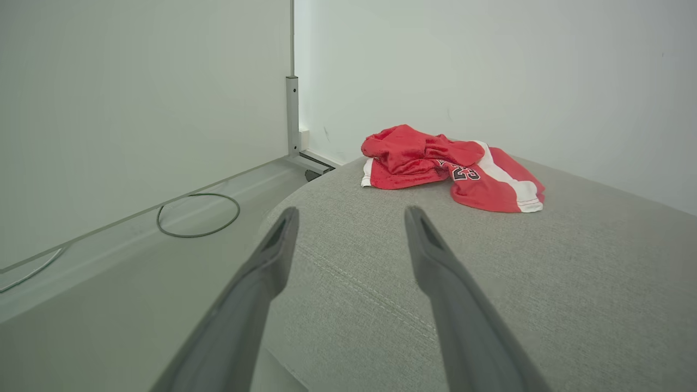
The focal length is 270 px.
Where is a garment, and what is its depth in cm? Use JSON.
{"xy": [415, 158], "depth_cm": 39.3}
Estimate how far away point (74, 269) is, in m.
0.58
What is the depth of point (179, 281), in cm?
60.1
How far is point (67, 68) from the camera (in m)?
0.49
